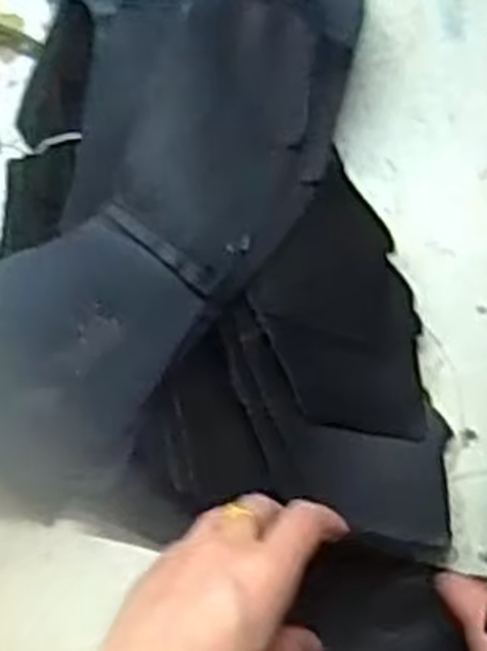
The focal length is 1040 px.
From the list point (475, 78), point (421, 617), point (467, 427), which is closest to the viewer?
point (421, 617)

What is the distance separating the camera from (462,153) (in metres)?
0.586

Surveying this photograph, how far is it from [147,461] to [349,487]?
0.335 ft

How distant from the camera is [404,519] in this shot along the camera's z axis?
517 mm

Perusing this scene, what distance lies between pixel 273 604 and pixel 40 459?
0.544 feet

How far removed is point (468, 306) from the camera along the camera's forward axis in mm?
563

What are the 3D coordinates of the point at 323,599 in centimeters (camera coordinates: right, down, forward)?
(4.0, 13.4, 50.2)

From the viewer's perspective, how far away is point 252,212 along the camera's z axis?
0.514 metres

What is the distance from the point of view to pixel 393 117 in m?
0.595

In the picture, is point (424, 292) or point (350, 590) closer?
point (350, 590)

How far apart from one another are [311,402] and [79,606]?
0.160 metres

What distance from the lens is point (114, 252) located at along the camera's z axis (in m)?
0.496

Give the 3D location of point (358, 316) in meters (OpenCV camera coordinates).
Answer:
(0.058, -0.004, 0.533)

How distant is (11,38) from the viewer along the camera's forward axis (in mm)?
592

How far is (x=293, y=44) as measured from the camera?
1.750 feet

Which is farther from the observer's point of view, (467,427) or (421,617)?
(467,427)

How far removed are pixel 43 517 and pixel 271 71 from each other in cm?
25.5

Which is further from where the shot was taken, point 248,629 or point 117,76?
point 117,76

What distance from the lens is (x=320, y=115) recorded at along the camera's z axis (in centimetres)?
53.9

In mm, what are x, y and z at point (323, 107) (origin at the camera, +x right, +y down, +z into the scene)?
(40, -109, 543)

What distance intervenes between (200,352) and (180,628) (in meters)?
0.164

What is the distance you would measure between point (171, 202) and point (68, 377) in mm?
98

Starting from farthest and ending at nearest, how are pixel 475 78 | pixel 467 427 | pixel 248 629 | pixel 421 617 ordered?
pixel 475 78 > pixel 467 427 > pixel 421 617 > pixel 248 629
